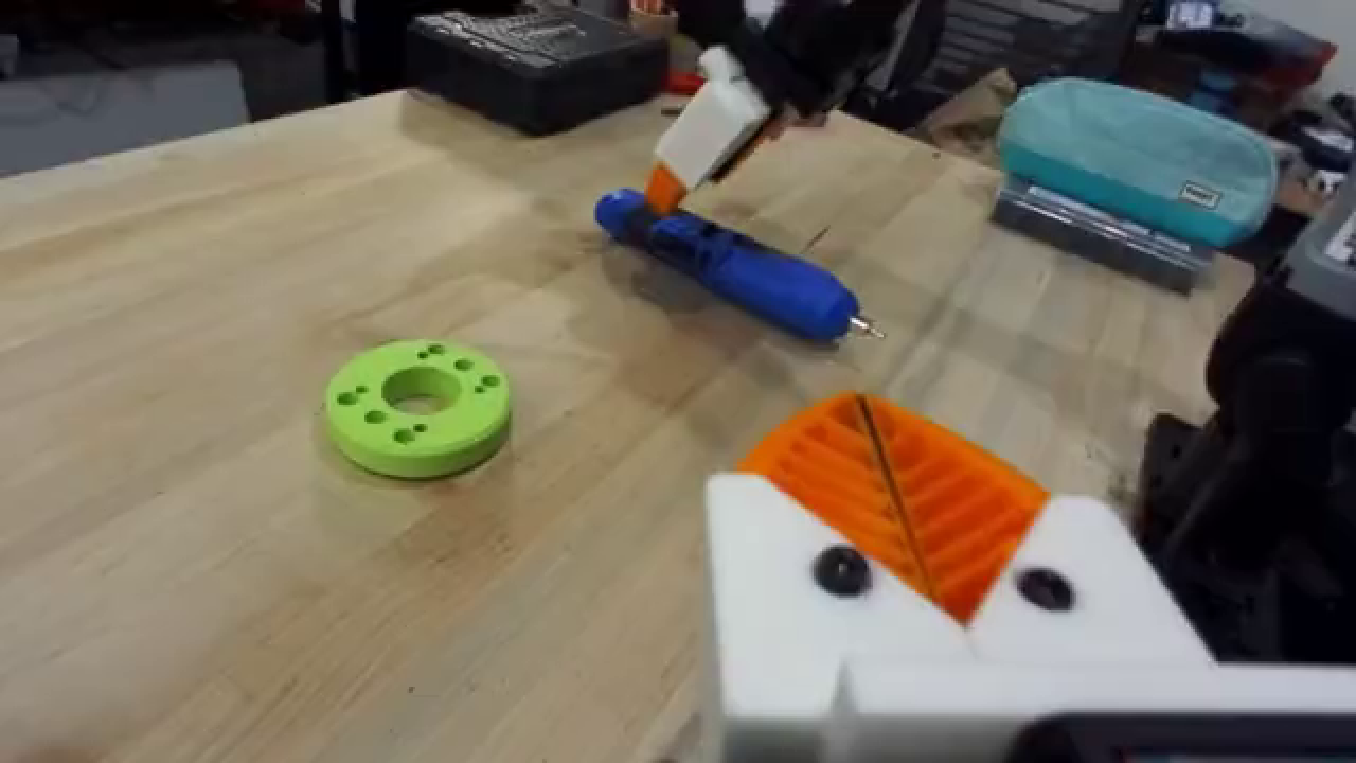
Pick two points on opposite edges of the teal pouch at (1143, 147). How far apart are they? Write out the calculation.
Actual size: about 11.0 cm
Opposite edges: (1118, 215), (1162, 98)
Size in the image = sqrt((1162 - 1118)^2 + (215 - 98)^2) = 125 px
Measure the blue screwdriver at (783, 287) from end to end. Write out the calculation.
Actual size: about 22.4 cm
Opposite edges: (604, 196), (881, 338)
Size in the image = sqrt((881 - 604)^2 + (338 - 196)^2) = 311 px
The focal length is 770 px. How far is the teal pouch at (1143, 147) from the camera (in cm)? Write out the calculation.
Distance = focal length * actual size / size in the image = 770 * 11.0 / 125 = 67.8 cm
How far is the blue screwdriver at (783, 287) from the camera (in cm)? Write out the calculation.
Distance = focal length * actual size / size in the image = 770 * 22.4 / 311 = 55.5 cm
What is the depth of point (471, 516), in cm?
35.6
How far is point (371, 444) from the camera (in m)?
0.353
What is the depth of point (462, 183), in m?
0.613
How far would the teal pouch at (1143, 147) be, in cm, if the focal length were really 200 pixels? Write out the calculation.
Distance = focal length * actual size / size in the image = 200 * 11.0 / 125 = 17.6 cm
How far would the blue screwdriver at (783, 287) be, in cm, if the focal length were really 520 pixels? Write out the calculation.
Distance = focal length * actual size / size in the image = 520 * 22.4 / 311 = 37.5 cm
